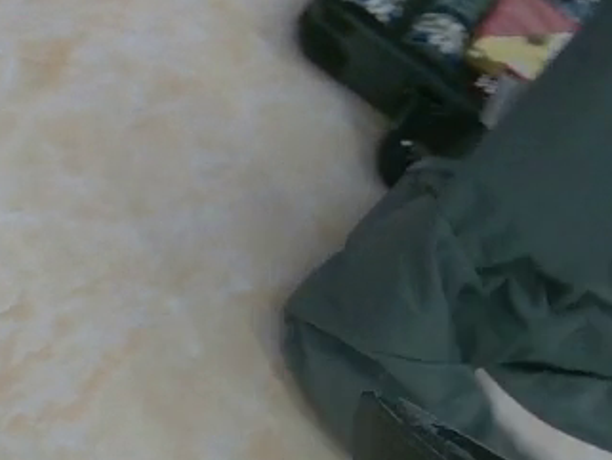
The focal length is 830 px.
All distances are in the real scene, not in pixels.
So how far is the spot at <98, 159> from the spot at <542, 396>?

About 31.7 centimeters.

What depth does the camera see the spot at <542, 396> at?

About 55.5 centimeters.

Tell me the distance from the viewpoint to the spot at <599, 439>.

About 57.1 centimeters.

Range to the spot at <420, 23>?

About 61.4 centimeters.

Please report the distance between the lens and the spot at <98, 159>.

About 49.4 centimeters.

